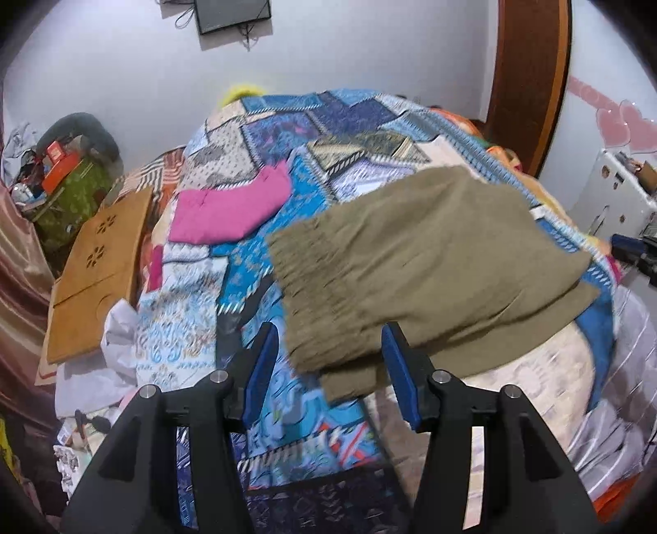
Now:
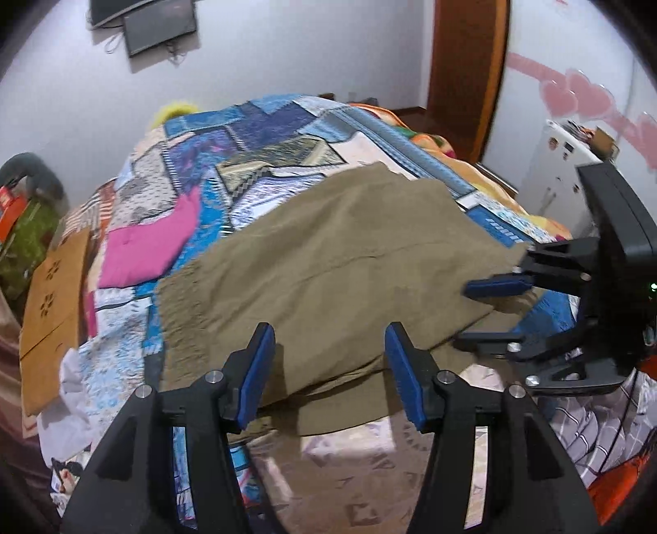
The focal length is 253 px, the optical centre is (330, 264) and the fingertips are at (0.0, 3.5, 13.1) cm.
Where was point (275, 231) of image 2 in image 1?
[400, 203]
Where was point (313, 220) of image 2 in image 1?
[435, 198]
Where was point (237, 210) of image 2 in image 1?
[338, 185]
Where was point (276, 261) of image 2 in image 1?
[404, 229]
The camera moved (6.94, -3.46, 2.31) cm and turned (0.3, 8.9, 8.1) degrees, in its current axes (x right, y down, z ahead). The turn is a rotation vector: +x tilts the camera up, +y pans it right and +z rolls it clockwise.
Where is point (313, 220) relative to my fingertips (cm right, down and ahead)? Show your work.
Match in image 1: (435, 198)
Lens distortion: too large to triangulate
Depth by eye ~ 21.2 cm
Right of the camera = (x - centre x) * depth / focal length = (313 - 330) * 21.2 / 253 = -1.4 cm
Down from the camera = (y - centre y) * depth / focal length = (220 - 264) * 21.2 / 253 = -3.7 cm
From the fingertips = (right, down, depth) - fingertips = (-1.4, -3.7, 21.2) - (0.0, 3.5, 13.1) = (-1.4, -7.2, 8.1) cm
Between the fingers? no
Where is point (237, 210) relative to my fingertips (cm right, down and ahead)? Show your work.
Match in image 1: (338, 185)
Lens distortion: too large to triangulate
Depth by eye ~ 31.8 cm
Right of the camera ~ -12.5 cm
Down from the camera ~ -7.3 cm
From the fingertips = (right, down, depth) - fingertips = (-12.5, -7.3, 31.8) - (0.0, 3.5, 13.1) = (-12.5, -10.8, 18.7) cm
Between the fingers? no
